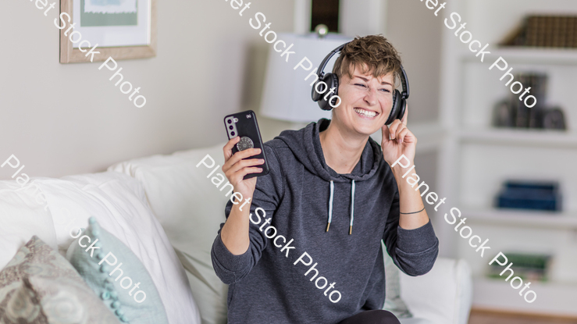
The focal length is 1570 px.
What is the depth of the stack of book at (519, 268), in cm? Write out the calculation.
Edge pixels: (488, 265), (548, 267)
Actual size ~ 25.8 cm
Size in the image = sqrt((548 - 488)**2 + (267 - 265)**2) = 60 px
Depth = focal length * actual size / size in the image = 1570 * 25.8 / 60 = 675.1 cm
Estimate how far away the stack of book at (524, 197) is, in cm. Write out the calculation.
Edge pixels: (496, 197), (561, 199)
Actual size ~ 28.1 cm
Size in the image = sqrt((561 - 496)**2 + (199 - 197)**2) = 65 px
Depth = focal length * actual size / size in the image = 1570 * 28.1 / 65 = 678.7 cm
